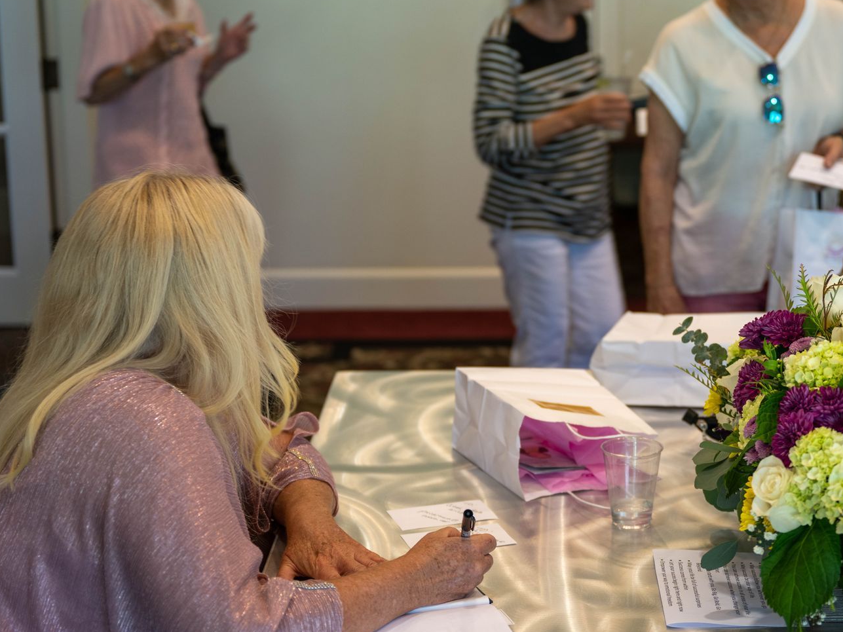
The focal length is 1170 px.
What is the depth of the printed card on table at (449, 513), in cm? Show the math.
Edge pixels: (394, 521), (490, 510)
Real size: about 13.4 cm
Size in pixels = sqrt((490 - 394)^2 + (521 - 510)^2) = 97 px
Depth = focal length * real size / size in pixels = 1170 * 13.4 / 97 = 161.6 cm
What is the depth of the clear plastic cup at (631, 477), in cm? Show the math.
Edge pixels: (631, 435), (631, 529)
Real size: about 12.6 cm
Size in pixels = 529 - 435 = 94 px
Depth = focal length * real size / size in pixels = 1170 * 12.6 / 94 = 156.8 cm
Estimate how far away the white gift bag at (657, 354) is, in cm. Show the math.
Edge pixels: (590, 369), (759, 314)
Real size: about 30.9 cm
Size in pixels = sqrt((759 - 590)^2 + (369 - 314)^2) = 178 px
Depth = focal length * real size / size in pixels = 1170 * 30.9 / 178 = 203.1 cm
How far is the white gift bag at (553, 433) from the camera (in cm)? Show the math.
Edge pixels: (452, 433), (655, 433)
Real size: about 30.1 cm
Size in pixels = 655 - 452 = 203 px
Depth = focal length * real size / size in pixels = 1170 * 30.1 / 203 = 173.5 cm
